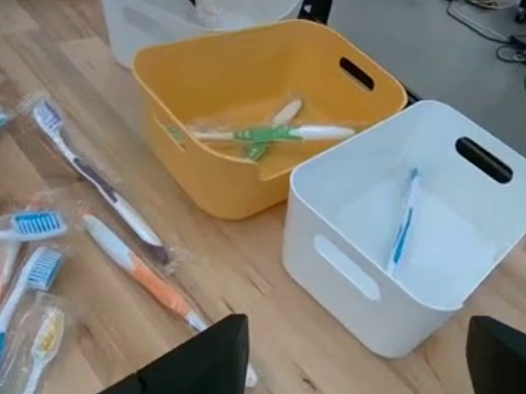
If one sentence says the orange-and-white toothbrush near (104, 236) is not left of centre and another says the orange-and-white toothbrush near (104, 236) is not right of centre, which sentence is correct, the first or the second?
A. the second
B. the first
=> A
If I nudge the blue toothbrush near (412, 174) horizontally to increase its separation from the gripper, does it move right or left?
A. right
B. left
=> A
From the camera's view, to which side is the gripper displaced from the blue toothbrush near (412, 174), right or left?
A. left
B. right
=> A
With the picture turned half a revolution, where would the orange-and-white toothbrush near (104, 236) lie relative to the gripper, left or right?
A. right
B. left
=> A
